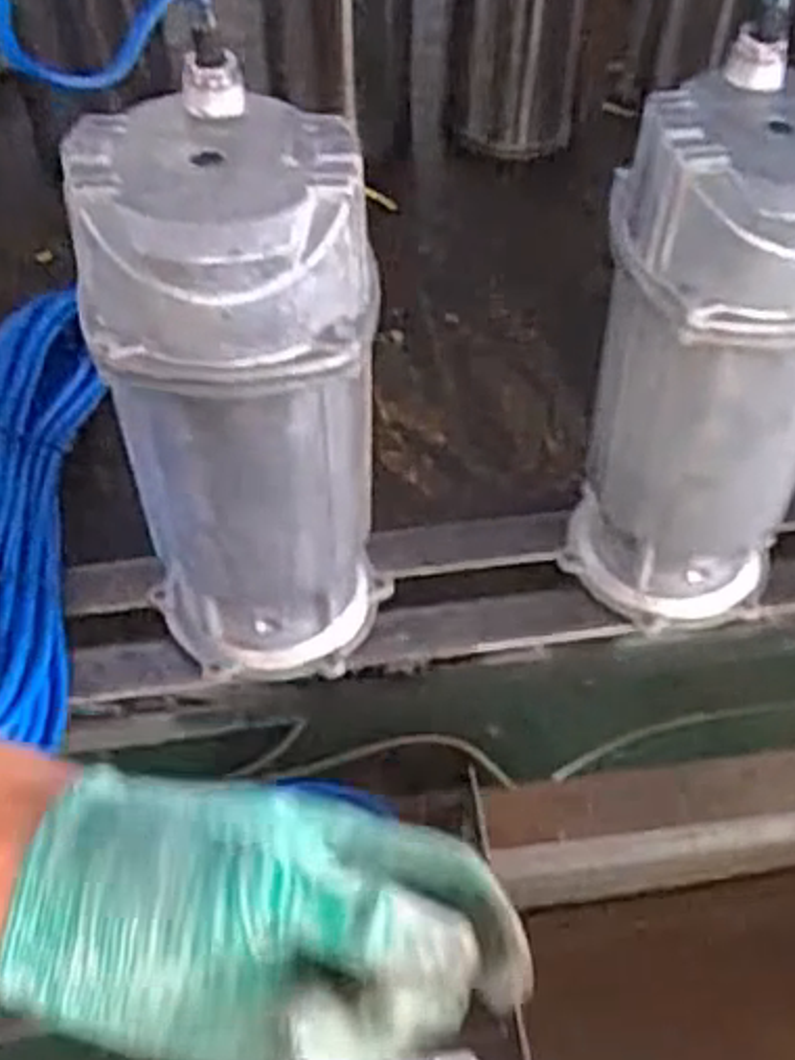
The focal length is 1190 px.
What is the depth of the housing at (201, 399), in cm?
60.7
